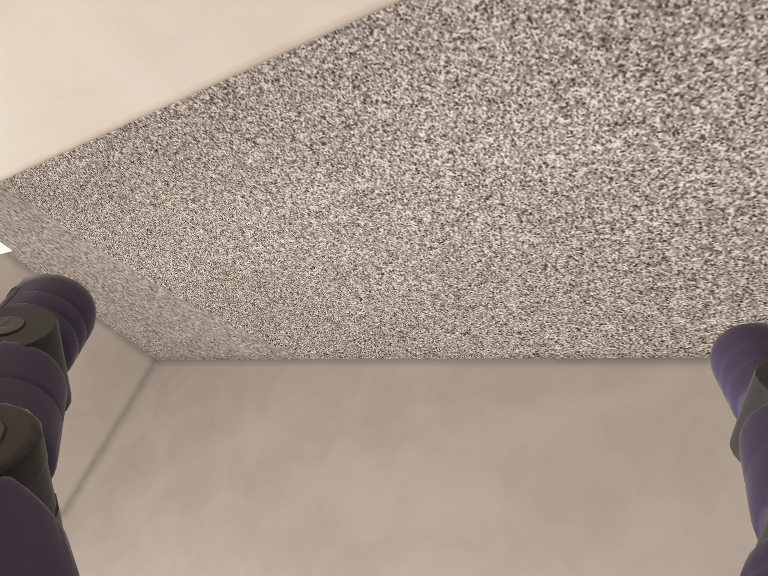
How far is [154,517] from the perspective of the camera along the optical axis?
310.9 cm

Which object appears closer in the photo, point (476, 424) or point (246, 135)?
point (246, 135)

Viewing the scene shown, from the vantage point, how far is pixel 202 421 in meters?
3.392

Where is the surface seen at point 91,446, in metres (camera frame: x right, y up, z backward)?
(-1.728, -0.936, -3.724)

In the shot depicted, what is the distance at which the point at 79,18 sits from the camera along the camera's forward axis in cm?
64.0

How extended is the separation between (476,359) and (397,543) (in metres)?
0.782

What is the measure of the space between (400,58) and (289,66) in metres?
0.322

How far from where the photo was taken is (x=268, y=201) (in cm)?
219.2

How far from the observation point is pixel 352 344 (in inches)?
114.08

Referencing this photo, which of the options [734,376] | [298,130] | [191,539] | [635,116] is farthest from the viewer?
[191,539]

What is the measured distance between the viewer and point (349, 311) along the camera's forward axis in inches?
104.19

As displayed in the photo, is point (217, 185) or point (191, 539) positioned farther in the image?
point (191, 539)

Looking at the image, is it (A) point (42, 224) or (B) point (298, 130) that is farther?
(A) point (42, 224)

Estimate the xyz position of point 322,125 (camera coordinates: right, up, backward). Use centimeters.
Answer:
(-17.5, 46.2, -179.2)

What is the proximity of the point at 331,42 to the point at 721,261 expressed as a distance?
1171 millimetres

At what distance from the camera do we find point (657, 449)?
77.28 inches

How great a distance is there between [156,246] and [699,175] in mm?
2166

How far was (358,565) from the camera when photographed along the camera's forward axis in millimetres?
2296

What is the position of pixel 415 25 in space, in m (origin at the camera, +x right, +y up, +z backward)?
(0.071, 0.593, -1.425)

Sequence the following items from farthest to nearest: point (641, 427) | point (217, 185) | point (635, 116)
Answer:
point (217, 185) > point (641, 427) > point (635, 116)

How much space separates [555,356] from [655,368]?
0.364 metres

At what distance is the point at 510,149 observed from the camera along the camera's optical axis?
5.333 ft

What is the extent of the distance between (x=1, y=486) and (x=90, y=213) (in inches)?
115.90
